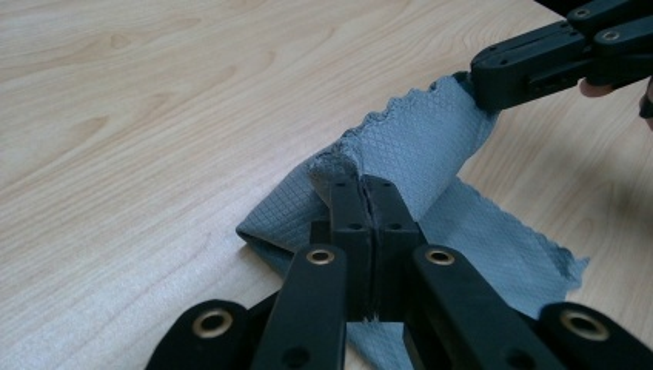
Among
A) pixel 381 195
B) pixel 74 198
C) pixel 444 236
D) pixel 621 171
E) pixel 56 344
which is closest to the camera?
pixel 381 195

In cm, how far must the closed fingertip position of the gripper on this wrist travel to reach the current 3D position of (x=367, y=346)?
5.4

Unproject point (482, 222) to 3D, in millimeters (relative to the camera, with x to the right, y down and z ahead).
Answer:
(88, 21, 187)

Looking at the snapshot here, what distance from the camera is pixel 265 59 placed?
233 millimetres

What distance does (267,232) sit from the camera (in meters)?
0.12

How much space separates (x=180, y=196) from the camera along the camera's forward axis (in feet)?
0.53

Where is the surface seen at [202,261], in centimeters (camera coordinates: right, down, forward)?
(-5.4, 3.3, 14.6)

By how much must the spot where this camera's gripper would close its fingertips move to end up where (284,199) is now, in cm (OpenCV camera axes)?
(-2.4, -0.2, 0.4)

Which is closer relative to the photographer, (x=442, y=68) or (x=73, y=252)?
(x=73, y=252)

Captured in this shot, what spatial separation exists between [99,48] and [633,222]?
1.171 ft

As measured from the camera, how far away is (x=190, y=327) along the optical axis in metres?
0.06

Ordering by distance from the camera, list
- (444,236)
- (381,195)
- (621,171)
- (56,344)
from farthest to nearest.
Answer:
(621,171), (444,236), (56,344), (381,195)

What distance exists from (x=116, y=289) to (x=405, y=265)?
11.9cm

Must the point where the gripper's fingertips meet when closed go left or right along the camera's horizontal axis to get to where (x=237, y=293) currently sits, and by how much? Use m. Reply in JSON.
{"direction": "left", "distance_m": 0.047}

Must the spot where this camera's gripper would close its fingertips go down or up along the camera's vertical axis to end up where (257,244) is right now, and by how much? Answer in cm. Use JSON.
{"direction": "down", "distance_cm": 1.9}

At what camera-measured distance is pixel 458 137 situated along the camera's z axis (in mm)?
138

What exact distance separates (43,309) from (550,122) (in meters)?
0.33

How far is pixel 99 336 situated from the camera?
4.82 inches

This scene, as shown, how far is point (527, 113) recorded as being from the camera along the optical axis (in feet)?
0.85

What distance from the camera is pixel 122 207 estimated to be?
152 mm

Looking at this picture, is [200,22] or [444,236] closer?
[444,236]

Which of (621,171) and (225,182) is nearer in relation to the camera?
(225,182)

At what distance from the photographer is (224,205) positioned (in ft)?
0.53

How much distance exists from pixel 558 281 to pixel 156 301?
19.4cm

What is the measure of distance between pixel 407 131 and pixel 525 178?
0.450 ft

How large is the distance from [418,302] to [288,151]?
0.14 m

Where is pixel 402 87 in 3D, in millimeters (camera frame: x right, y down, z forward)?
(56, -73, 247)
